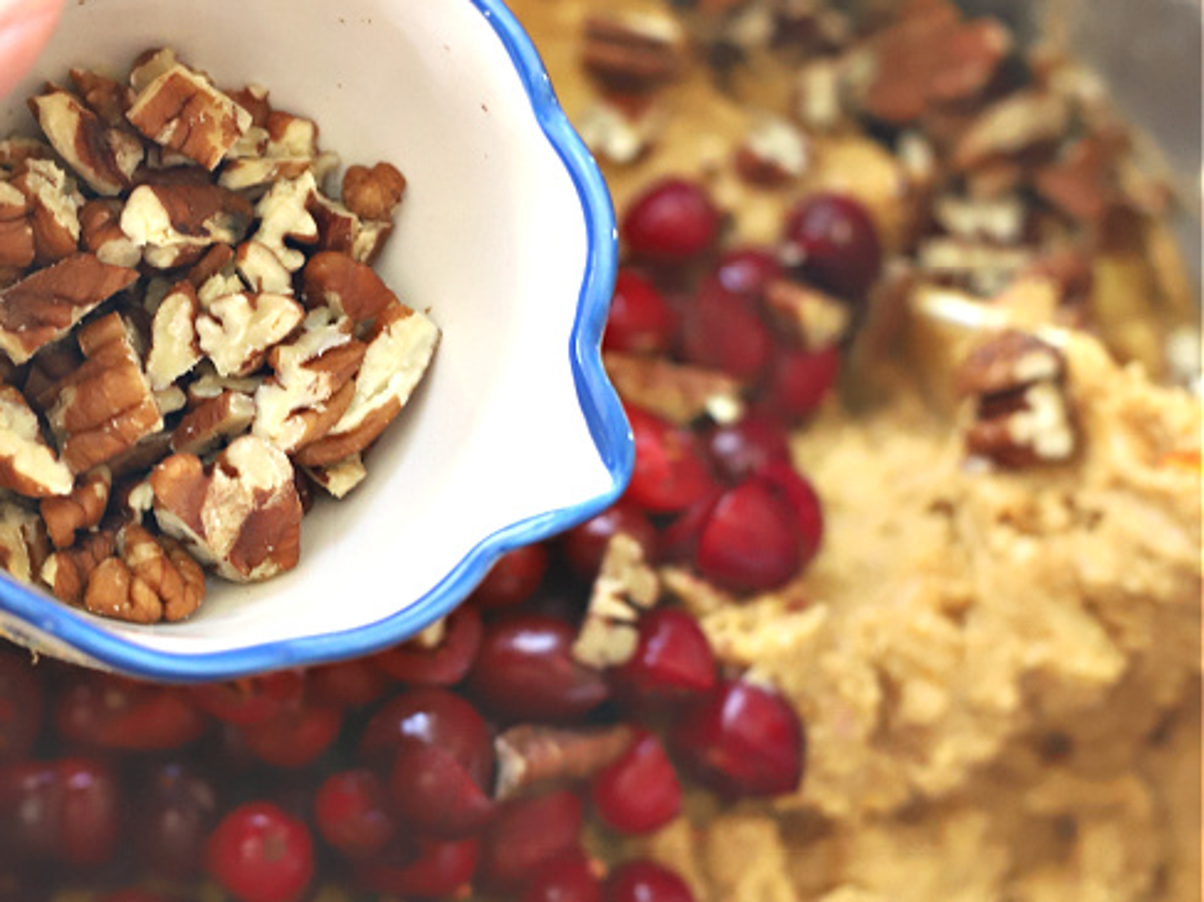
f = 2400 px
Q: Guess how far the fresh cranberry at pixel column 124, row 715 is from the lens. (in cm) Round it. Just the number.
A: 29
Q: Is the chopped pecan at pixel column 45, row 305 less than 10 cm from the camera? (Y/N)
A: N
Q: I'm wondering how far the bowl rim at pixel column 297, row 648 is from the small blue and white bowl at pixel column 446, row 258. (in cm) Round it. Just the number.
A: 5
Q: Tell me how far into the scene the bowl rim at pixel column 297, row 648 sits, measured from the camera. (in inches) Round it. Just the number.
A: 9
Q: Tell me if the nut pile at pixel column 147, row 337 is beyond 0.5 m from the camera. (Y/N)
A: N
